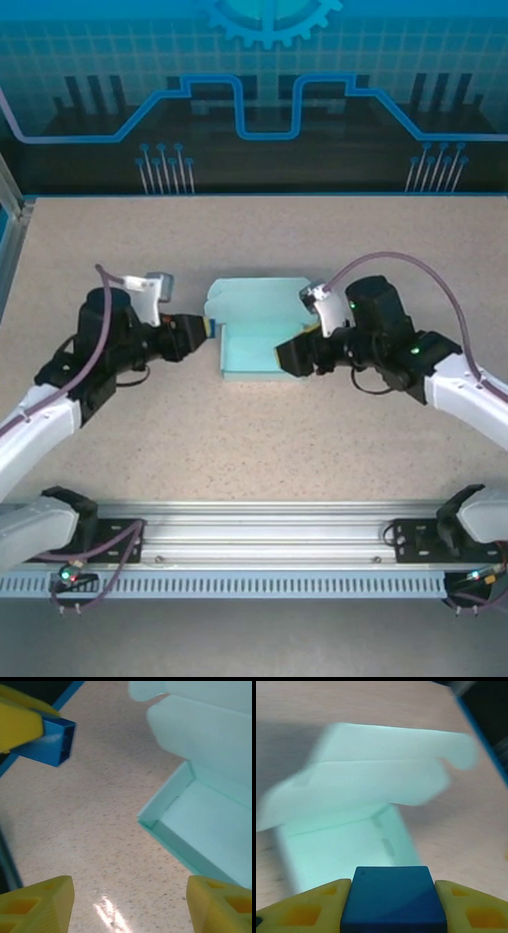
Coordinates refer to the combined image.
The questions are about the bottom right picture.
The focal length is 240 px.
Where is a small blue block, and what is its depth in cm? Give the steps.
Pixel: (392, 901)
Edges: (344, 909), (443, 909)
Span in the image = 443 - 344 = 99 px
Actual span ~ 3.0 cm
Distance from the camera = focal length * actual span / span in the image = 240 * 3.0 / 99 = 7.3 cm
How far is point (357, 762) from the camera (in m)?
0.178
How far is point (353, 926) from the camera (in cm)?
6.8
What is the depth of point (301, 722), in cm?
35.8
